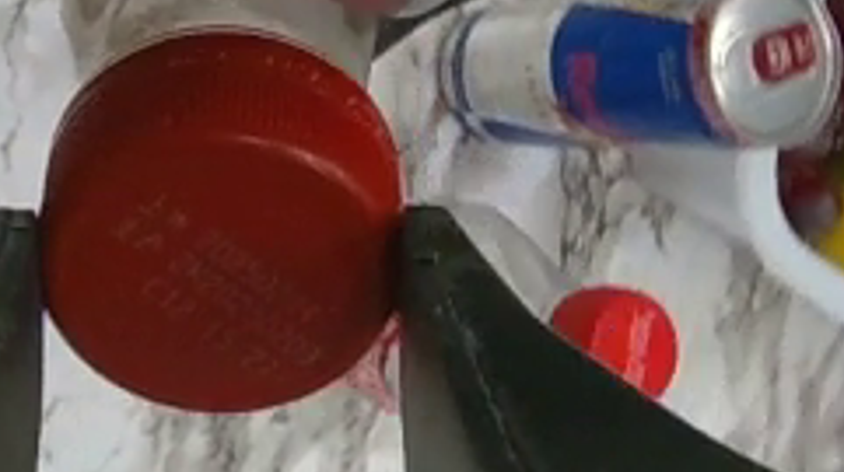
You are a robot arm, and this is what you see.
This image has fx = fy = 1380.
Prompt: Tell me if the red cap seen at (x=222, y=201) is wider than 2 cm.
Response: yes

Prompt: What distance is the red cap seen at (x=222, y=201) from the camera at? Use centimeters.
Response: 14.0 cm

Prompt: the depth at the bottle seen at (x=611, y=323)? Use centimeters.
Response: 32.4 cm

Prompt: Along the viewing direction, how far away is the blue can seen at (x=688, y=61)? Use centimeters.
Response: 38.0 cm

